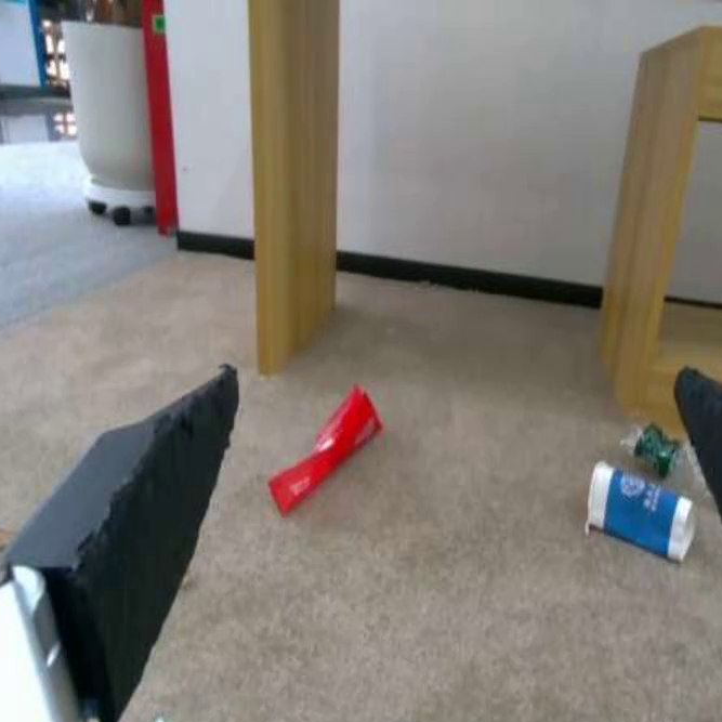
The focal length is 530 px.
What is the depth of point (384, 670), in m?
0.491
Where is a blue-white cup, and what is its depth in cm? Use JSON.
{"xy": [642, 512], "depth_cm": 63.7}
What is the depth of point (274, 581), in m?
0.568
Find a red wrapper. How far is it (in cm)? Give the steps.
Pixel: (325, 450)
Opposite edges: (278, 507), (372, 402)
Size in pixels = sqrt((372 - 278)^2 + (507 - 402)^2) = 141 px
Physical size: about 20.0 cm
Distance = focal length * physical size / size in pixels = 530 * 20.0 / 141 = 75.2 cm
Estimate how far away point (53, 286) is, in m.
1.272
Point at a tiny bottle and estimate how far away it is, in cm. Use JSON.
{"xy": [655, 447], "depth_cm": 75.3}
